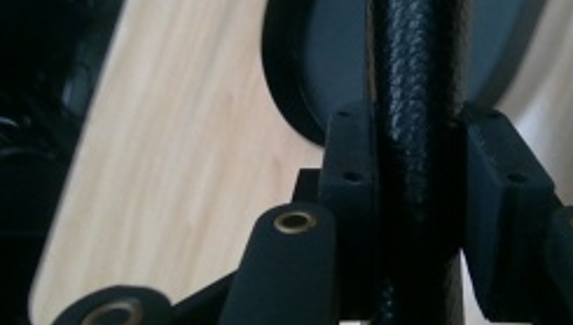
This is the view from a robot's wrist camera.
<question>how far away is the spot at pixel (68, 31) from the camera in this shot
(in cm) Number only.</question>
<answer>158.6</answer>
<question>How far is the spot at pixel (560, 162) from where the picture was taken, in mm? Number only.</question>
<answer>210</answer>
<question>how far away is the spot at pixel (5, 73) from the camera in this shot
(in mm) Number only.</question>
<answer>1611</answer>
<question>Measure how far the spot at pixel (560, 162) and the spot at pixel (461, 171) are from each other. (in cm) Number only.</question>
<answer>14.8</answer>
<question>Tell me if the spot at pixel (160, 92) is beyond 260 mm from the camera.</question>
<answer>yes</answer>
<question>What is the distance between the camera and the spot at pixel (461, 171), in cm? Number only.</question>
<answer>9.2</answer>
